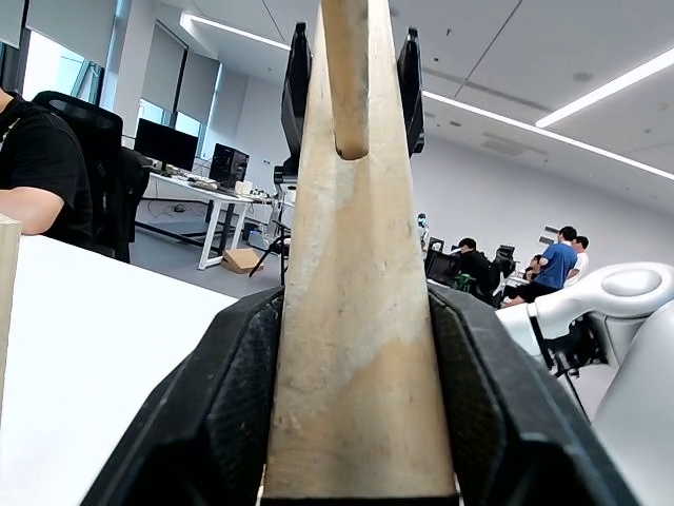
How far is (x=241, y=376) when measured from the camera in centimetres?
6.0

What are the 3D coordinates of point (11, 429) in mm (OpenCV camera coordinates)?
(-322, 148, 297)

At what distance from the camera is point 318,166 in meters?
0.098

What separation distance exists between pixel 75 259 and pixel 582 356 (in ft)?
3.015

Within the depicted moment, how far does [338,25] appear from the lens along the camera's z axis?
0.071 meters

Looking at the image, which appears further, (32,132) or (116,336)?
(32,132)

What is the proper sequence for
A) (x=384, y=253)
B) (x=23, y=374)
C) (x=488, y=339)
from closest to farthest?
(x=488, y=339)
(x=384, y=253)
(x=23, y=374)

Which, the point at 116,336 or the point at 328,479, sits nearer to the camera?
the point at 328,479

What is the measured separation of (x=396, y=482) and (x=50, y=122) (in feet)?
3.895

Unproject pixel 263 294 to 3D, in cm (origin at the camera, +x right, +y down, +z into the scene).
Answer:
(-2.3, 0.6, 8.5)

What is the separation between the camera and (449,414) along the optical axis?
0.069 m

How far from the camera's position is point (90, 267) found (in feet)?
2.259

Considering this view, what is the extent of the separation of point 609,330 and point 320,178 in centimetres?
30.5

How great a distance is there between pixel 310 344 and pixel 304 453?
0.022 m

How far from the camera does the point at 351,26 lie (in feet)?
0.233

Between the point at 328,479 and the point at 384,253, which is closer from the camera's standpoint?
the point at 328,479

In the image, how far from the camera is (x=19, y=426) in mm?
303

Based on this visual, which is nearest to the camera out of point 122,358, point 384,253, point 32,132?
point 384,253

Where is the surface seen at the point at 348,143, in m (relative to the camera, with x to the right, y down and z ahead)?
(0.000, -0.039, 0.097)

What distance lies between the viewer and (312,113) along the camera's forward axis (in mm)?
109

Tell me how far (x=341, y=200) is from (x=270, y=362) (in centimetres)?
4.9

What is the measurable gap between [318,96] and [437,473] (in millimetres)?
117

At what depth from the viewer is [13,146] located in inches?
31.09
